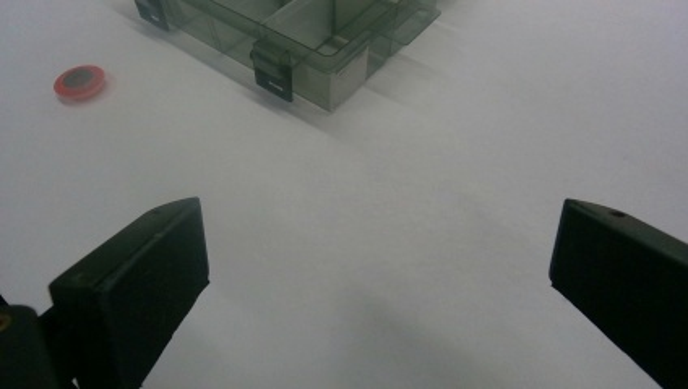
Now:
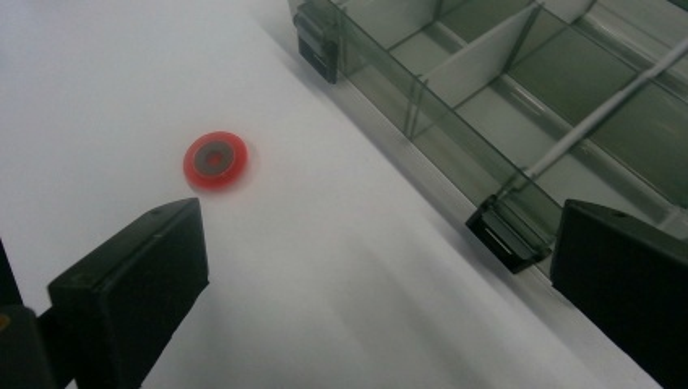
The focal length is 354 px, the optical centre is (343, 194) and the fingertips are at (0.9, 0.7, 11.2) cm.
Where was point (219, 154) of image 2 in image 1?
[83, 76]
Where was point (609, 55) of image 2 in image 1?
out of view
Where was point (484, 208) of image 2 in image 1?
[250, 55]
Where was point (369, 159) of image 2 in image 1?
[196, 68]
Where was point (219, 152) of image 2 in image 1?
[83, 75]
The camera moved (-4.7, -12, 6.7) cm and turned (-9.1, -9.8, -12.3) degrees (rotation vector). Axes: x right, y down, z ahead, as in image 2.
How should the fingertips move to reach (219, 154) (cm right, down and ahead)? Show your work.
Same point in image 1: (83, 76)
Lens distortion: small
Without the rotation = (83, 76) rotated by (9.1, 9.8, 12.3) degrees = (186, -21)
Disparity in y = -21 - 154 = -175 px
Pixels from centre = -21 - 194 = -215 px
Depth = (focal length × move down - pixels from centre × move ahead) / disparity = (354 × (-12) - (-215) × 6.7) / (-175) = (-4248 - (-1440.5)) / (-175) = -2807.5 / (-175) = 16.0 cm
Right of the camera = (x - centre x) × depth / focal length = (219 - 343) × 16.0 / 354 = -5.6 cm
Down from the camera = (y - centre y) × depth / focal length = (154 - 194) × 16.0 / 354 = -1.8 cm
Offset = (right, down, depth) - fingertips = (-5.6, -1.8, 16.0) - (0.9, 0.7, 11.2) = (-6.5, -2.5, 4.8) cm
Between the fingers? no
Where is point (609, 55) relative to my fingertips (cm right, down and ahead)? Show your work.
Same point in image 1: out of view, so can't triangulate
Estimated depth ≈ 12.8 cm
Right of the camera = (x - centre x) × depth / focal length = (609 - 343) × 12.8 / 354 = 9.6 cm
Down from the camera = (y - centre y) × depth / focal length = (55 - 194) × 12.8 / 354 = -5.0 cm
Offset = (right, down, depth) - fingertips = (9.6, -5.0, 12.8) - (0.9, 0.7, 11.2) = (8.7, -5.7, 1.6) cm
Between the fingers? no
